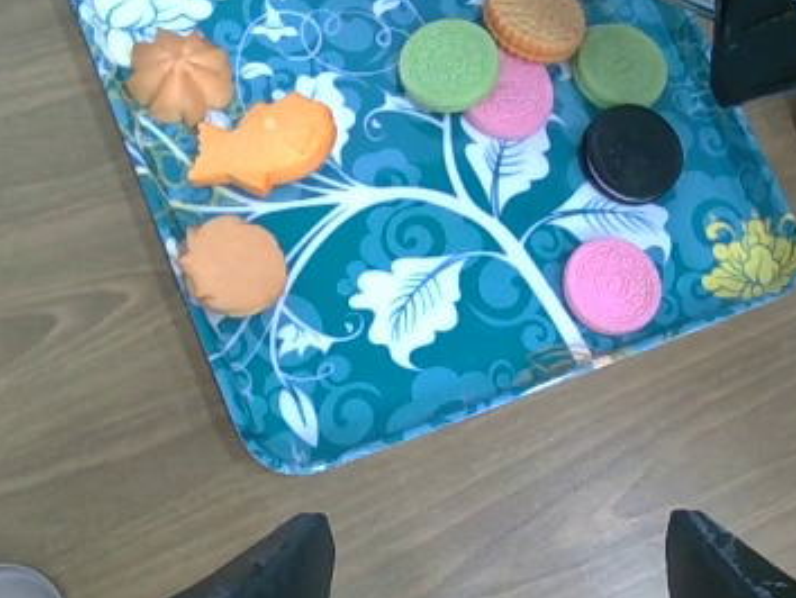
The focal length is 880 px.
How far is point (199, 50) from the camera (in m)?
0.359
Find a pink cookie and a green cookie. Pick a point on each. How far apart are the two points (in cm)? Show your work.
Pink cookie: at (612, 277), depth ≈ 38.3 cm
Green cookie: at (450, 57), depth ≈ 38.0 cm
Offset across the image ≈ 11.9 cm
Depth offset = 38.3 - 38.0 = 0.3 cm
Distance = sqrt(offset across the image^2 + depth offset^2) = sqrt(11.9^2 + 0.3^2) = 11.9 cm
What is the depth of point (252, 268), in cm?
33.7
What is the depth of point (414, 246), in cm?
37.1
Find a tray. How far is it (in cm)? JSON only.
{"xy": [421, 315], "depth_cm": 36.5}
